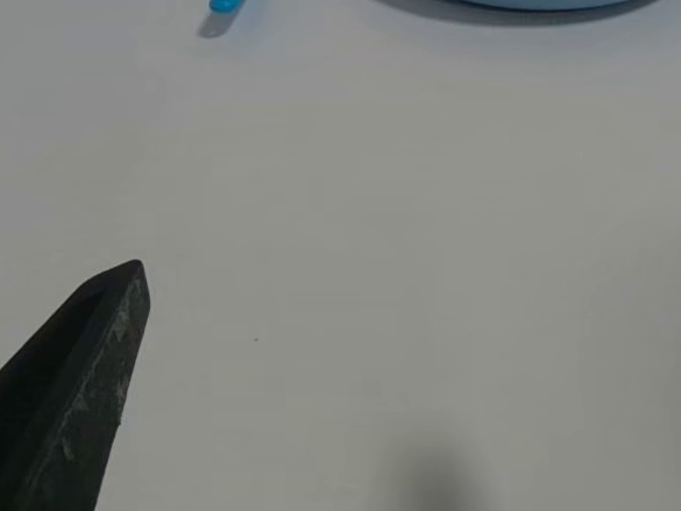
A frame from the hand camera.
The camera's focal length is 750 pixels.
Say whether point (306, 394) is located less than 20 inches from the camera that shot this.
yes
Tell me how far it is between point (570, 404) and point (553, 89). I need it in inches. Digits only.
6.6
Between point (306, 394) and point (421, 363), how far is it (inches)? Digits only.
1.4
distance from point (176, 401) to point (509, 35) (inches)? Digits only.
9.6
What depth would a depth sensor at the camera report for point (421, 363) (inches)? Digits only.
8.7
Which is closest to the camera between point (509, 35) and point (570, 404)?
point (570, 404)
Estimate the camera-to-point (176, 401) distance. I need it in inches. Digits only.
8.5
